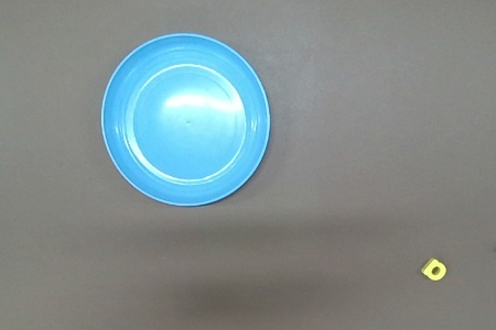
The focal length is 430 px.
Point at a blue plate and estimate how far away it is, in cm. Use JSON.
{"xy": [185, 117], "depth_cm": 51.7}
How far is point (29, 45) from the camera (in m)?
0.512
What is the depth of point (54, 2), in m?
0.502
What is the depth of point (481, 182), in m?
0.529
